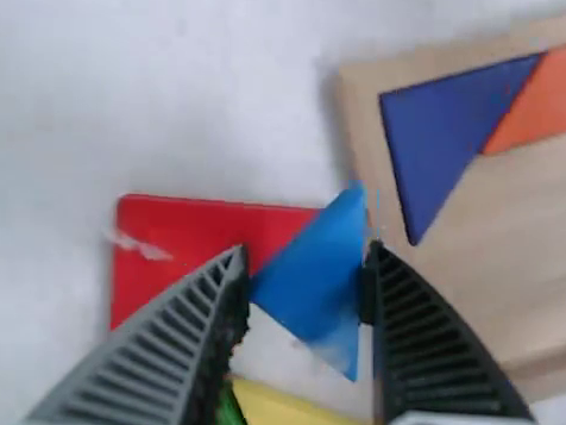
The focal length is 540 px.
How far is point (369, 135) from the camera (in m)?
0.156
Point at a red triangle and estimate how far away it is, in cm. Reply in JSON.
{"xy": [188, 229], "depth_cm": 15.7}
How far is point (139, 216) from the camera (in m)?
0.156
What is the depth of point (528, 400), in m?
0.178
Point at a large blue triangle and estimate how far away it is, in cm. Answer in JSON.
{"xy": [439, 123], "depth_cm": 15.5}
